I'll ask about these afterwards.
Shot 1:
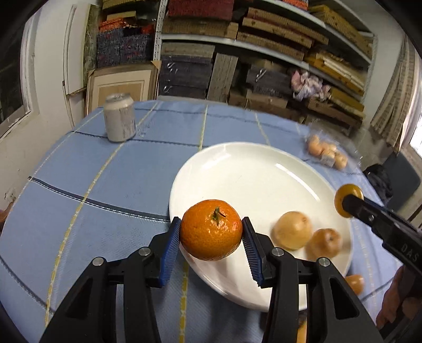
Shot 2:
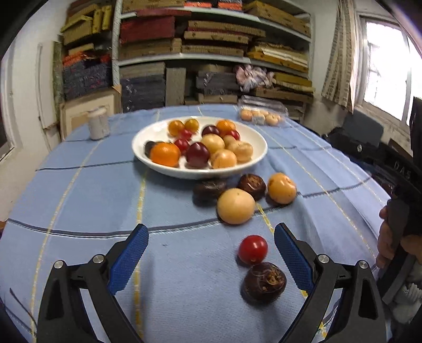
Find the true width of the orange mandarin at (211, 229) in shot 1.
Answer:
4.3cm.
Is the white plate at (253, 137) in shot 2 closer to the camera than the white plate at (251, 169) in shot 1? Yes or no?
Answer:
No.
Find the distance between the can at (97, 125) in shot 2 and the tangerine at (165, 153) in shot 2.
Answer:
29.8cm.
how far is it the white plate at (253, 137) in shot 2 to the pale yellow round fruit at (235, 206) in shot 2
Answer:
21.5cm.
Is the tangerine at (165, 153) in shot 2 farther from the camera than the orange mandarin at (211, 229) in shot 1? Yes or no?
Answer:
Yes.
